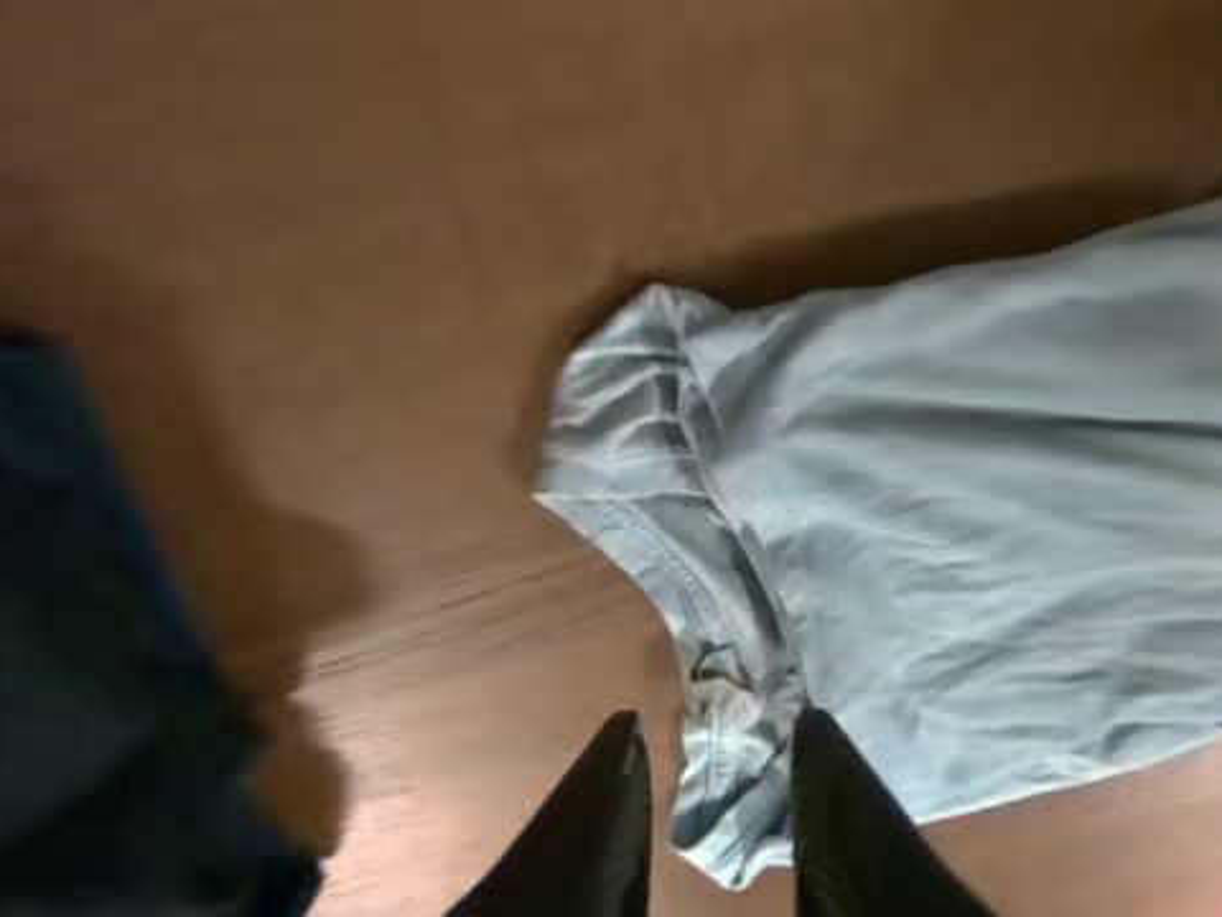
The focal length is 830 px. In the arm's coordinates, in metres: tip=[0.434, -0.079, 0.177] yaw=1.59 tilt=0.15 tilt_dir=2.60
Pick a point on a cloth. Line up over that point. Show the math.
Cloth: pixel (1073, 500)
Going straight down, the gripper lands at: (680, 385)
Offset right in the picture ≈ 0.142 m
Offset up in the picture ≈ -0.045 m
Picture right, in the arm's axes = (cos(yaw), sin(yaw)) = (cos(1.59), sin(1.59)) = (-0.019, 1.000)
Picture up, in the arm's axes = (-sin(yaw), cos(yaw)) = (-1.000, -0.019)
Move = offset right * picture right + offset up * picture up = 0.142 * (-0.019, 1.000) + (-0.045) * (-1.000, -0.019) = (0.042, 0.143) m
Goal = tip + move = (0.434, -0.079) + (0.042, 0.143) = (0.476, 0.064) m
Length of the move = sqrt(0.042^2 + 0.143^2) = 0.149 m
Already lined up (within 0.02 m)? 0.149 >= 0.02, so no
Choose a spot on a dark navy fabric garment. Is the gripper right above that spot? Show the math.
Dark navy fabric garment: pixel (82, 813)
Going straight down, the gripper lands at: (680, 385)
Offset right in the picture ≈ -0.172 m
Offset up in the picture ≈ -0.111 m
Picture right, in the arm's axes = (cos(yaw), sin(yaw)) = (cos(1.59), sin(1.59)) = (-0.019, 1.000)
Picture up, in the arm's axes = (-sin(yaw), cos(yaw)) = (-1.000, -0.019)
Move = offset right * picture right + offset up * picture up = -0.172 * (-0.019, 1.000) + (-0.111) * (-1.000, -0.019) = (0.114, -0.170) m
Goal = tip + move = (0.434, -0.079) + (0.114, -0.170) = (0.548, -0.249) m
Length of the move = sqrt(0.114^2 + (-0.170)^2) = 0.205 m
Lined up (within 0.02 m)? 0.205 >= 0.02, so no
